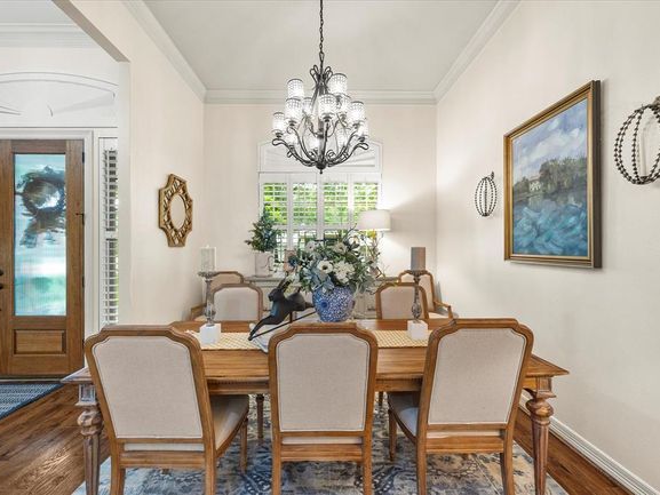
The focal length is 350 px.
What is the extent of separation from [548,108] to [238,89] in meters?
3.40

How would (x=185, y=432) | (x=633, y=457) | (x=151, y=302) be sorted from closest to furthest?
1. (x=185, y=432)
2. (x=633, y=457)
3. (x=151, y=302)

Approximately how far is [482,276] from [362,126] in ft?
5.92

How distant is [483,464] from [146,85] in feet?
12.1

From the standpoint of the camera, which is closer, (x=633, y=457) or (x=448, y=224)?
(x=633, y=457)

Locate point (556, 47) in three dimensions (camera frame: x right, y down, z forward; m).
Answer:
(1.47, -1.30, 2.29)

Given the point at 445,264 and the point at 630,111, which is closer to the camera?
the point at 630,111

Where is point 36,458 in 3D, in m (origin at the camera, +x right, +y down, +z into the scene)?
(-1.79, 1.29, 2.11)

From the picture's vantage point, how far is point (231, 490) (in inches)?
71.8

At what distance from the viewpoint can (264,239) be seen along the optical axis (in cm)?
424

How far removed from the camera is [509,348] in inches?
56.2

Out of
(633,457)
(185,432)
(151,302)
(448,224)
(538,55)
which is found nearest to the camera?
(185,432)

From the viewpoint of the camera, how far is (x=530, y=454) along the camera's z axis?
7.01ft

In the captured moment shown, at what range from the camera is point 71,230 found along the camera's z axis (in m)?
3.30

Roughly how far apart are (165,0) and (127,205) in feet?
5.39

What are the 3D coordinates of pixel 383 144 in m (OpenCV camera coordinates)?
(0.69, -1.33, 4.53)

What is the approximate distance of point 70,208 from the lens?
10.8ft

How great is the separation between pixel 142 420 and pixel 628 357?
2.30 meters

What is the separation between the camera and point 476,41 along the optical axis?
3279mm

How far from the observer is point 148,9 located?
2826mm

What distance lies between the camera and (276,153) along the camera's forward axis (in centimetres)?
447

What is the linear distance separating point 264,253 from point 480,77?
2.96 meters
